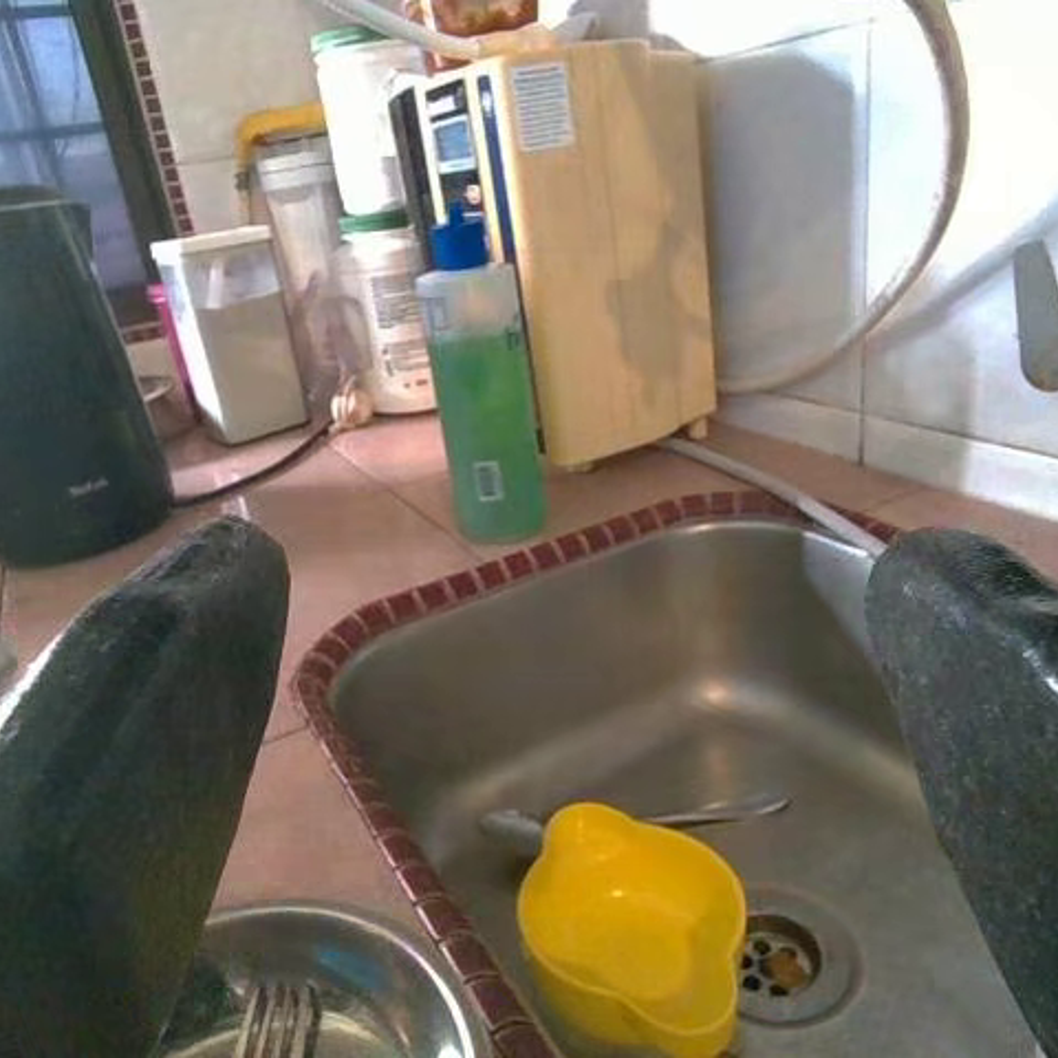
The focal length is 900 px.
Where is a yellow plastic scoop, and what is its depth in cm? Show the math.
Position in the image: (640, 924)
Opposite edges: (519, 930), (746, 930)
Size in the image = 746 - 519 = 227 px
Actual size ≈ 10.6 cm
Depth = focal length × actual size / size in the image = 900 × 10.6 / 227 = 42.0 cm
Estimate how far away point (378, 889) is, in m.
0.316
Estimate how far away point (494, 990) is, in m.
0.271
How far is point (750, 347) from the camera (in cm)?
66.9
